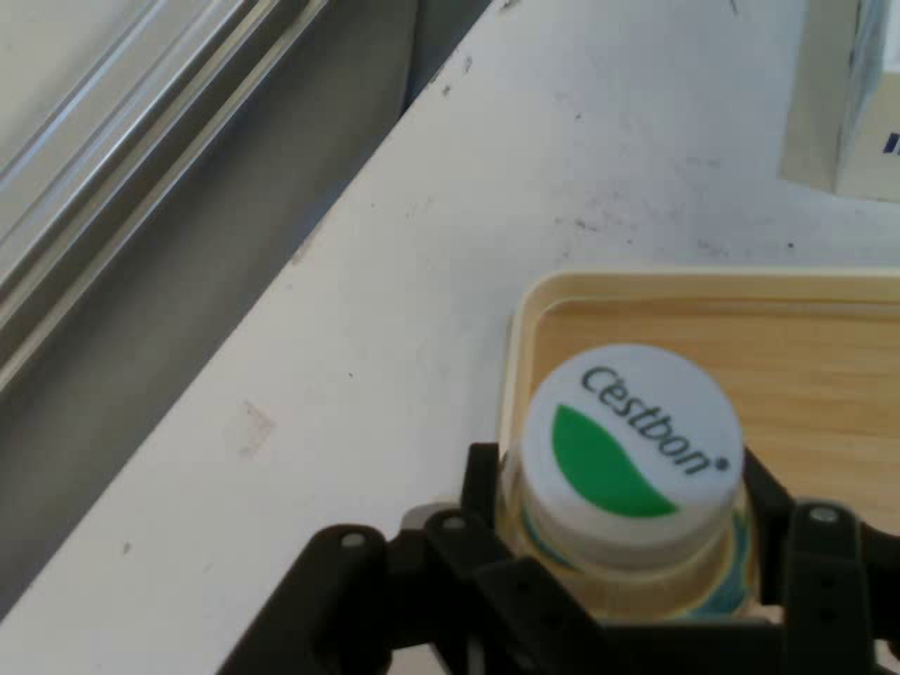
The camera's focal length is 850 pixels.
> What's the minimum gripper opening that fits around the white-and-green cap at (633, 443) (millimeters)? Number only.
36
